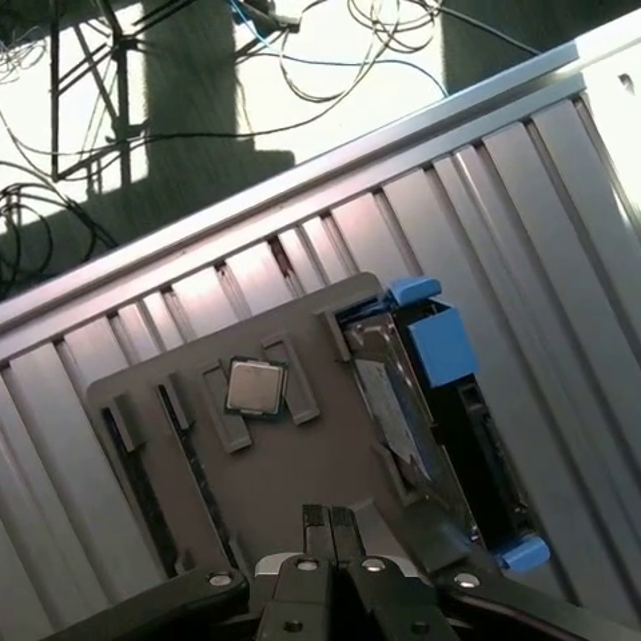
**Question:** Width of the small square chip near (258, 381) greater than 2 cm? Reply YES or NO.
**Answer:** YES

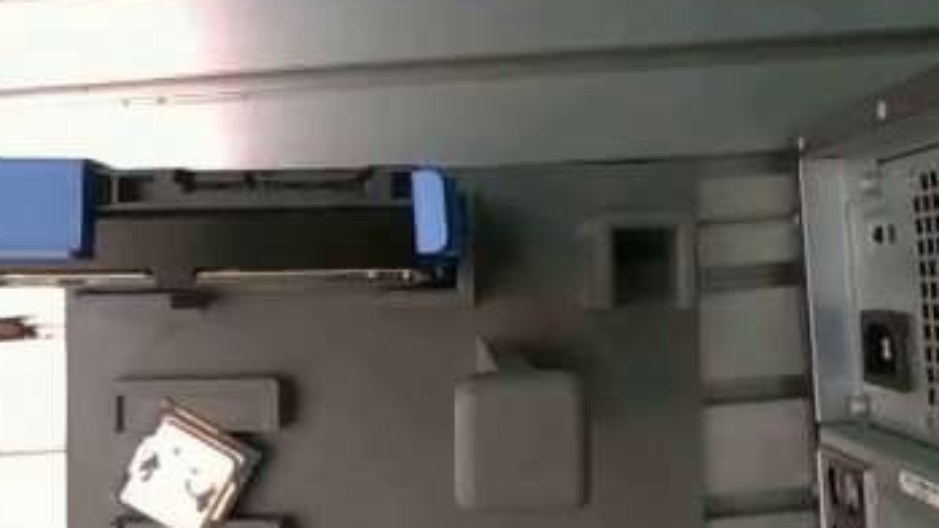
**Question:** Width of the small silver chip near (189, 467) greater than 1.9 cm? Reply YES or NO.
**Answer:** YES

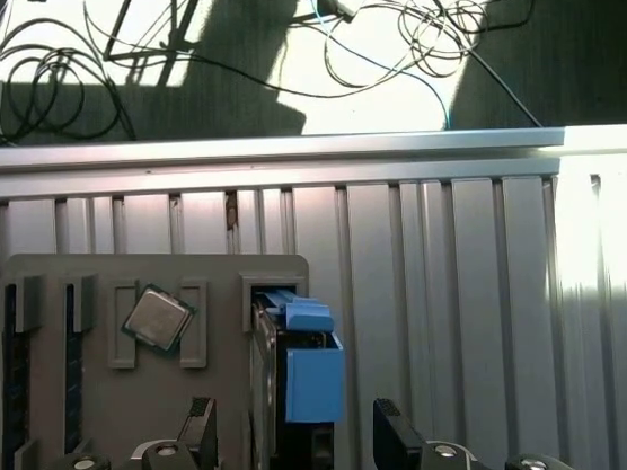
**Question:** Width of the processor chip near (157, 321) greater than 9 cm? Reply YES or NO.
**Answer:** NO

